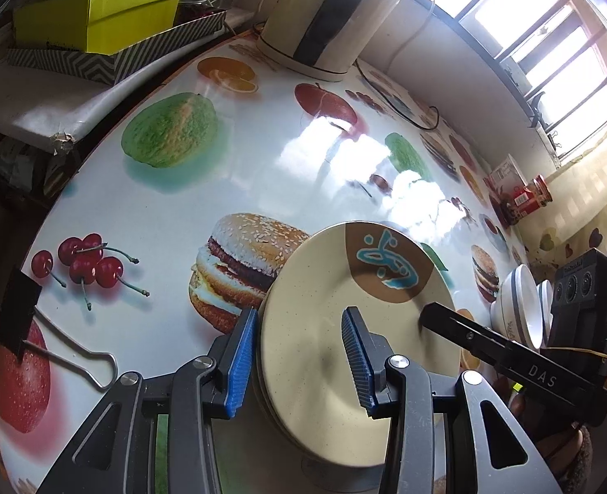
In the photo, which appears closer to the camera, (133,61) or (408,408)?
(408,408)

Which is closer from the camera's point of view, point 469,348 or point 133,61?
point 469,348

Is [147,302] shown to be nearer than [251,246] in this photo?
Yes

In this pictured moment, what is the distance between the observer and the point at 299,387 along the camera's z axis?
99 millimetres

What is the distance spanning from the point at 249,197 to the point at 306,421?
140 millimetres

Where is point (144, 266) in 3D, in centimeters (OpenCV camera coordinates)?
(-8.9, 1.1, 12.2)

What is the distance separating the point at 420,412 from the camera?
0.169 feet

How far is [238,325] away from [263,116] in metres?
0.19

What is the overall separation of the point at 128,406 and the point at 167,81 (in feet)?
0.85

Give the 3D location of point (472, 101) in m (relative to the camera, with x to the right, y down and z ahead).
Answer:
(0.416, -0.357, 0.442)

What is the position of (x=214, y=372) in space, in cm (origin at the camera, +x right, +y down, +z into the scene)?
(-2.9, 4.0, 7.1)

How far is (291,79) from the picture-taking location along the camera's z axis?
0.848ft

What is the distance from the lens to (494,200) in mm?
448

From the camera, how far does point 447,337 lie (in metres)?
0.14

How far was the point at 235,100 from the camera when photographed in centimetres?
20.2

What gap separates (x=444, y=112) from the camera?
0.50m

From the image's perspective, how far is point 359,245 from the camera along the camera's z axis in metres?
0.15

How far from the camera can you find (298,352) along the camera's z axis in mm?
108

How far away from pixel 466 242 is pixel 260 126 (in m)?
0.28

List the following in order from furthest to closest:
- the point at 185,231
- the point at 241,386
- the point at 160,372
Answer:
the point at 185,231
the point at 160,372
the point at 241,386

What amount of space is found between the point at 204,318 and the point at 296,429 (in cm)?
7.6

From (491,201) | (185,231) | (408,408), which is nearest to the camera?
(408,408)

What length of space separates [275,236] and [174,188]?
2.95 inches
